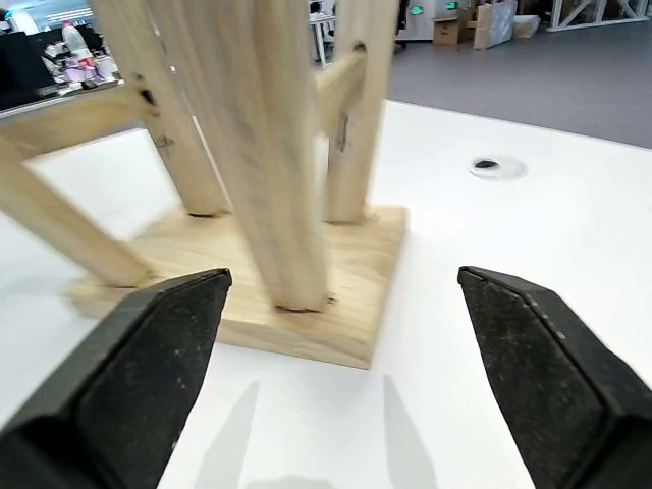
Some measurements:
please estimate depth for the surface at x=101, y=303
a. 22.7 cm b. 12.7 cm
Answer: a.
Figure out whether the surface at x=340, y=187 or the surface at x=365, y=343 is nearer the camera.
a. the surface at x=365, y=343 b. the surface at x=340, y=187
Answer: a.
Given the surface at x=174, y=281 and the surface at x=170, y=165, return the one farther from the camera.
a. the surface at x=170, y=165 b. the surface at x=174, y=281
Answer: a.
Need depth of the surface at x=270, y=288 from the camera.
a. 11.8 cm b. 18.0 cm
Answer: b.
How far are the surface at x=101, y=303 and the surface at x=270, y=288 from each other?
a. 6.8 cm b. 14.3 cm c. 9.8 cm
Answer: b.
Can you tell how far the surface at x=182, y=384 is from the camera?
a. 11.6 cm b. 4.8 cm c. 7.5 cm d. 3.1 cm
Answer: c.
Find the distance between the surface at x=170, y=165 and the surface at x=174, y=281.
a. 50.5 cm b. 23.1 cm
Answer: b.
